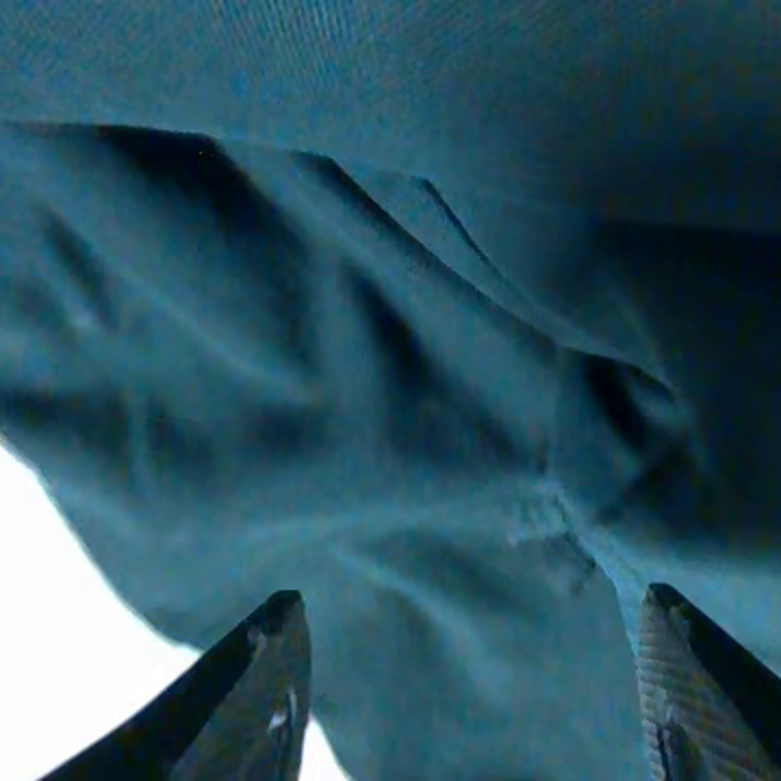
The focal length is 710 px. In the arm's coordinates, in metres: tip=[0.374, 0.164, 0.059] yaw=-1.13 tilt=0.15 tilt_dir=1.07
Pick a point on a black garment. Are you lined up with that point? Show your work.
Black garment: at (471, 315)
Spot straight below the gripper: (494, 464)
Offset right in the image ≈ -0.005 m
Offset up in the image ≈ 0.032 m
Image right, in the arm's axes = (cos(yaw), sin(yaw)) = (cos(-1.13), sin(-1.13)) = (0.427, -0.904)
Image up, in the arm's axes = (-sin(yaw), cos(yaw)) = (0.904, 0.427)
Move = offset right · image right + offset up · image up = -0.005 · (0.427, -0.904) + 0.032 · (0.904, 0.427) = (0.027, 0.018) m
New position = tip + move = (0.374, 0.164) + (0.027, 0.018) = (0.401, 0.182) m
Distance to move = √(0.027² + 0.018²) = 0.032 m
Lined up (within 0.02 m)? 0.032 ≥ 0.02, so no
